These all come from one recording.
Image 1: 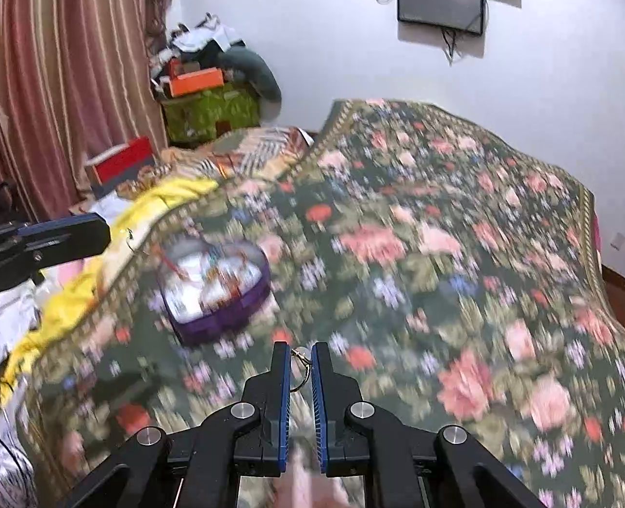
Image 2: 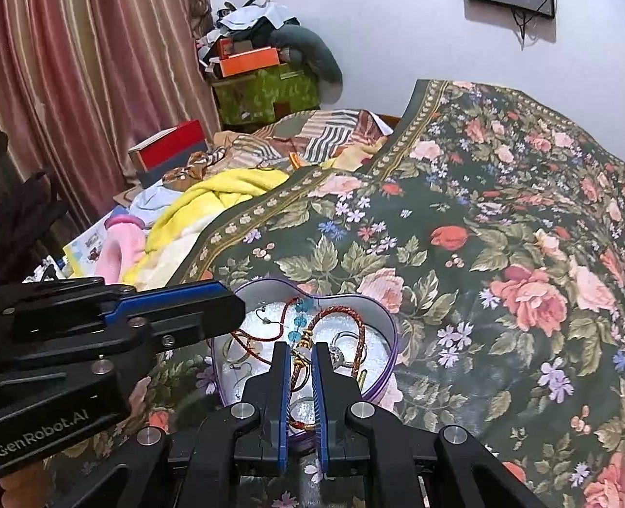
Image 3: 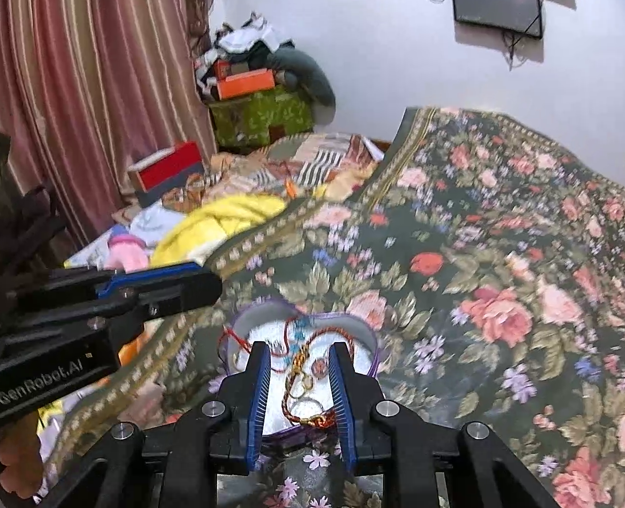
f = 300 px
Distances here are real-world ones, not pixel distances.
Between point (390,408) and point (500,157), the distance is 0.661 m.
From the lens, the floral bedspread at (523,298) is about 0.206 m away.
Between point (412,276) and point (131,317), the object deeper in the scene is point (412,276).
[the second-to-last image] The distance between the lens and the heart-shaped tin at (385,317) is 0.153 m.
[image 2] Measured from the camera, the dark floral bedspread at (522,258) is 0.182 m away.
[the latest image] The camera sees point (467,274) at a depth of 0.228 m.
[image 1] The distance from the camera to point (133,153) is 1.023 m.
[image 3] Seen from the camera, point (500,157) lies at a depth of 0.540 m.
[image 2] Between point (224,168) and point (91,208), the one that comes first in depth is point (224,168).
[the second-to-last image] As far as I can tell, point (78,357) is 0.068 m from the camera.
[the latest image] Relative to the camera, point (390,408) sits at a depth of 0.076 m.
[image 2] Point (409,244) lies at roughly 0.223 m from the camera.
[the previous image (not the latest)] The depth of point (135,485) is 0.041 m.
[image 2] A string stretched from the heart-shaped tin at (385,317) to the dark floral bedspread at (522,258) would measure 0.126 m.
